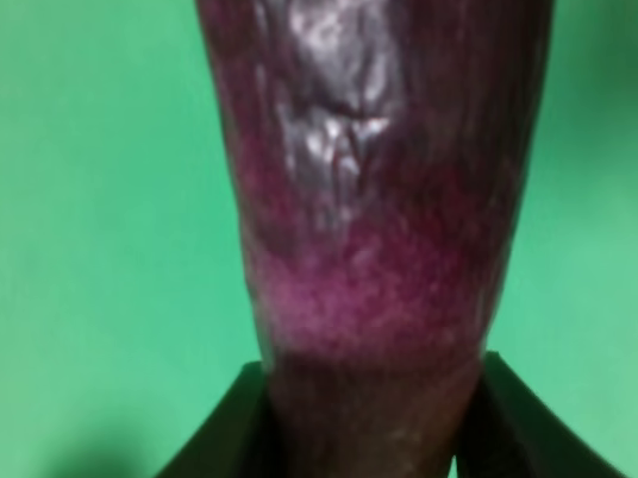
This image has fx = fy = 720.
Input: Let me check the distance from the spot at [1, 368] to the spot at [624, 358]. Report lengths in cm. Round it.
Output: 29
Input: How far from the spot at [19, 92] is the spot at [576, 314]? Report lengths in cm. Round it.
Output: 28
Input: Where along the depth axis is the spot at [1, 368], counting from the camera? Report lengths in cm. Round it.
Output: 37
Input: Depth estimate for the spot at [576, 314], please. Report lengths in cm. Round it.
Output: 31
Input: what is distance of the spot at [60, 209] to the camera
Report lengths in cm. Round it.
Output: 36
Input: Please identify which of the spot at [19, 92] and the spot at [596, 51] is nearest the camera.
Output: spot at [596, 51]
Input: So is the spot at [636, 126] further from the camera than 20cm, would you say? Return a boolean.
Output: True
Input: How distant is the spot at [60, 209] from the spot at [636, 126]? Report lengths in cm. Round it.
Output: 27
